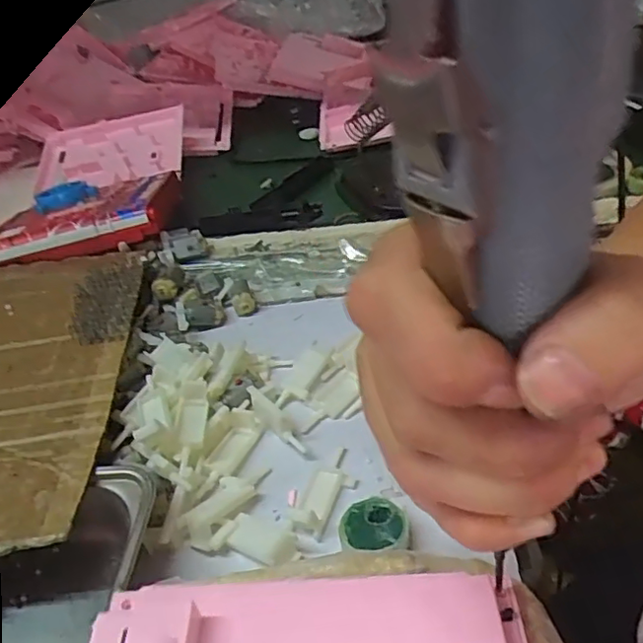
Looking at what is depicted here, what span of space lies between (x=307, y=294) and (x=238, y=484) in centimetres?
18.1

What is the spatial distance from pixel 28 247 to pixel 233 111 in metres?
0.389

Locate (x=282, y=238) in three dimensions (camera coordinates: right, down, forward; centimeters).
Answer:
(-3.3, -7.1, 51.9)

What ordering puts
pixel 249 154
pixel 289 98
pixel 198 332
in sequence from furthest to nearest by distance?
pixel 289 98, pixel 249 154, pixel 198 332

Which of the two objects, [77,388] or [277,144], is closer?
[77,388]

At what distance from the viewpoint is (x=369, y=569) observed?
250 mm

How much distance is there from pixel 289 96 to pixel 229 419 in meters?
0.530

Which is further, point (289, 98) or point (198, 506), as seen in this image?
point (289, 98)

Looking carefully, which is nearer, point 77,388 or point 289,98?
point 77,388

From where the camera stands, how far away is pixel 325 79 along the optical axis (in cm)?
76.6

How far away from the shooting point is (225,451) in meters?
0.359

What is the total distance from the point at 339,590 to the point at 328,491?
3.97 inches

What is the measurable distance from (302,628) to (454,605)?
5.6 cm

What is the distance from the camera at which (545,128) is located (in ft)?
0.355

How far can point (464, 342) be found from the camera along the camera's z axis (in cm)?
12.9

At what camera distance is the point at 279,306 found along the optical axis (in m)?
0.469

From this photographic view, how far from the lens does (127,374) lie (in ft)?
1.364

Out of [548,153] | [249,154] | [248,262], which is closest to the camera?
[548,153]

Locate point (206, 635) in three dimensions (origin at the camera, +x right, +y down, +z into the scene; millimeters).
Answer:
(-42, 115, 222)

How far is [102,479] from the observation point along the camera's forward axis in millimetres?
314

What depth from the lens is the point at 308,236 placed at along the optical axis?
0.512m

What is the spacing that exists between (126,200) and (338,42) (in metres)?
0.467

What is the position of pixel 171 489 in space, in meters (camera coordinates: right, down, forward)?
(-0.082, 0.092, 0.331)
